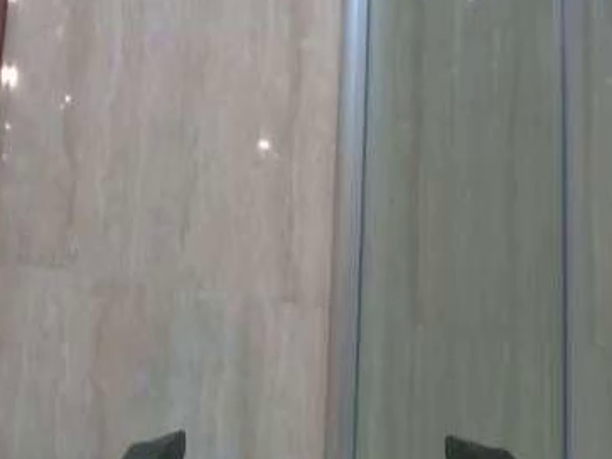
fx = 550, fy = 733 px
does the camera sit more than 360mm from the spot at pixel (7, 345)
yes
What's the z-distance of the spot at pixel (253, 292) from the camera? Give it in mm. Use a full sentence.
Seen from the camera, the spot at pixel (253, 292) lies at a depth of 815mm.
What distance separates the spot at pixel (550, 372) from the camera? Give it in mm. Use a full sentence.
Looking through the camera, the spot at pixel (550, 372) is about 575mm away.
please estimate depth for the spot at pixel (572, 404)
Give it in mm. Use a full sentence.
The camera sees the spot at pixel (572, 404) at a depth of 552mm.
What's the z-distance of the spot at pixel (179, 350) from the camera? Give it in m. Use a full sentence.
Seen from the camera, the spot at pixel (179, 350) lies at a depth of 0.752m.
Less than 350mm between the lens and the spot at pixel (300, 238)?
no
